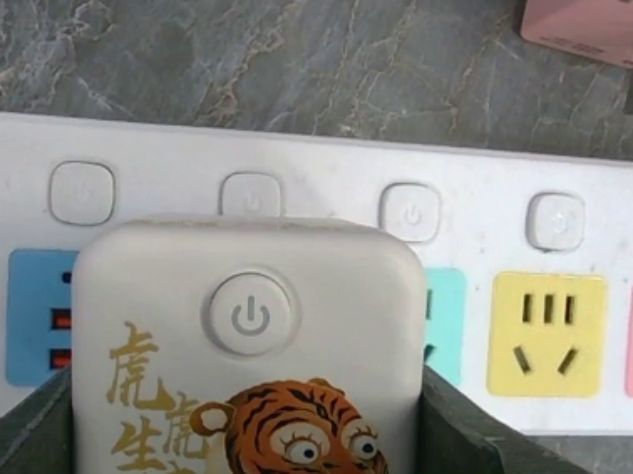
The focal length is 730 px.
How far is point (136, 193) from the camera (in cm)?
17.9
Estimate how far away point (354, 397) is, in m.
0.11
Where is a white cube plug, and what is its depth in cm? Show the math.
Pixel: (248, 384)
Edge pixels: (72, 390), (419, 395)
Apparent size = √((419 - 72)² + (395 - 390)²) = 347 px
True size ≈ 5.5 cm
Depth = focal length · true size / apparent size = 730 · 5.5 / 347 = 11.6 cm
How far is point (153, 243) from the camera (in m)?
0.11
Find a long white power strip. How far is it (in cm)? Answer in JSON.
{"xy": [612, 225], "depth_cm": 19.9}
